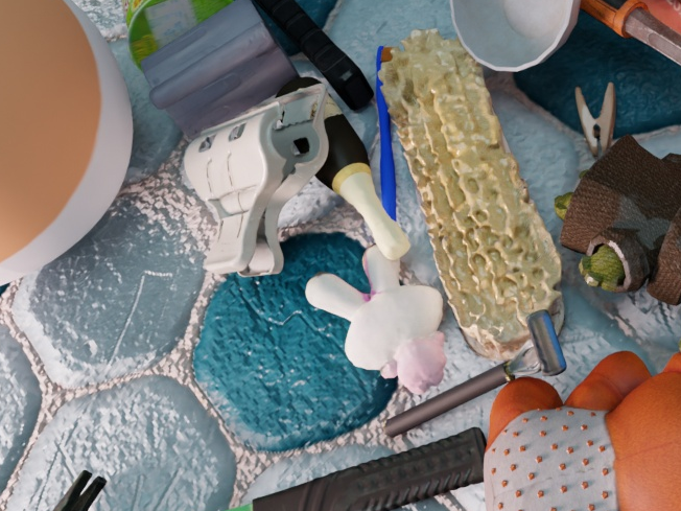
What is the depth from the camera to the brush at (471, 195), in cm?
69.9
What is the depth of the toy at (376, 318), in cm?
67.0
